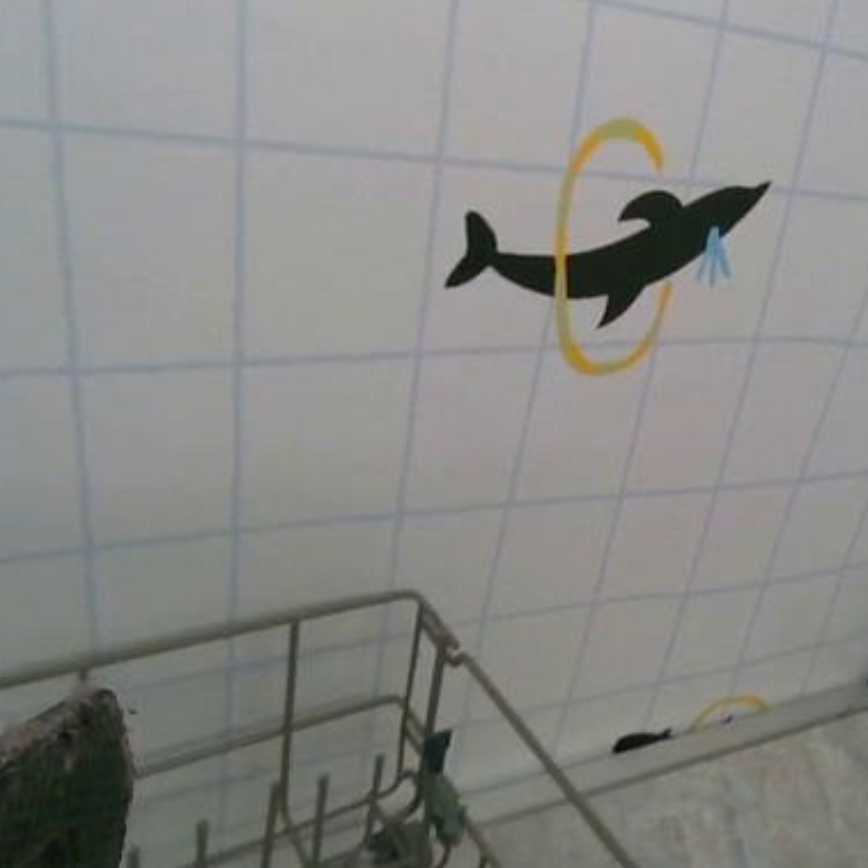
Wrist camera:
<question>would 17 cm of forward travel leave the gripper short of the black dolphin at x=611, y=260
[a] No
[b] Yes</question>
<answer>[b]</answer>
<question>The black dolphin at x=611, y=260 sideways from the fingers: how far?
[a] 2.7 cm left
[b] 2.7 cm right</question>
<answer>[b]</answer>
